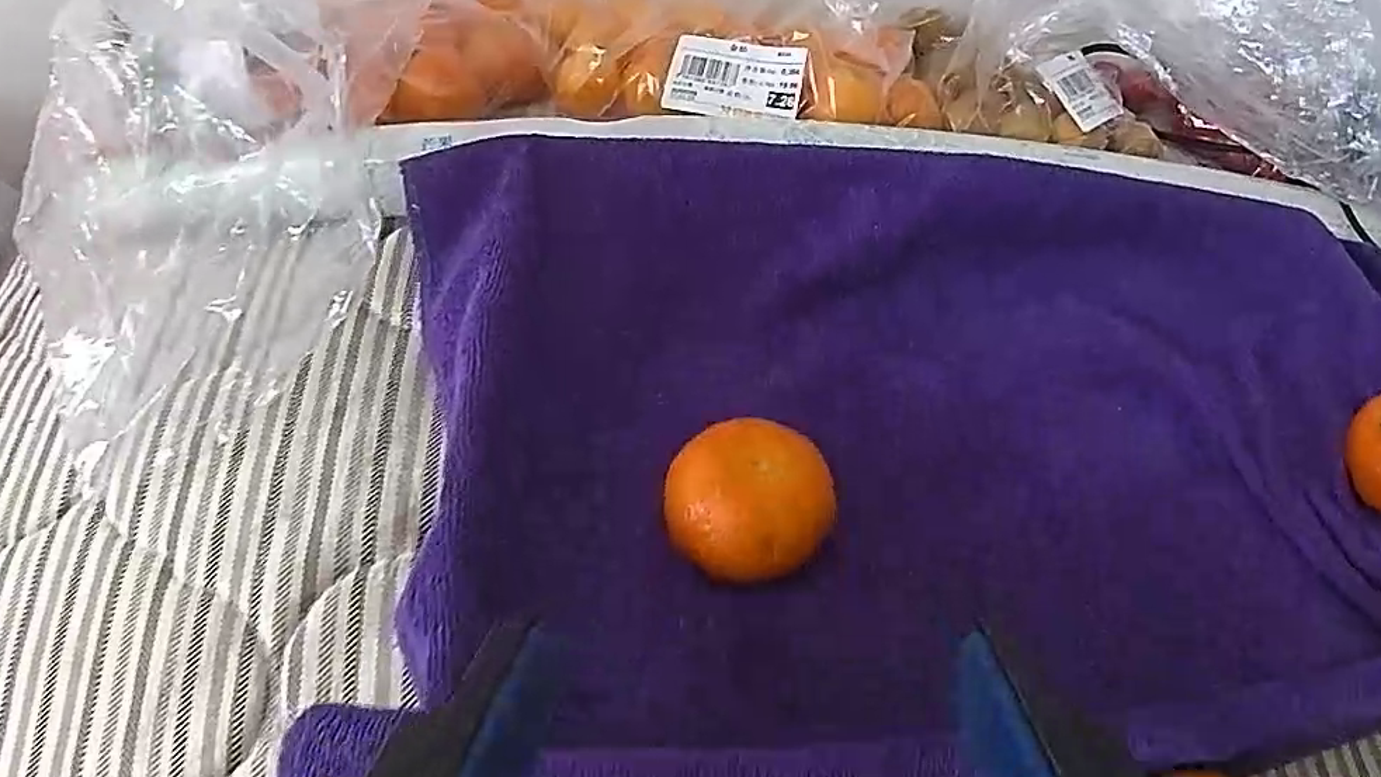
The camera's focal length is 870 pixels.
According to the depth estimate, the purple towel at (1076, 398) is 26 centimetres from the camera.
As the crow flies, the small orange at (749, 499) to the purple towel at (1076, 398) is 13 centimetres.
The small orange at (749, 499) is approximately 4 centimetres in width.
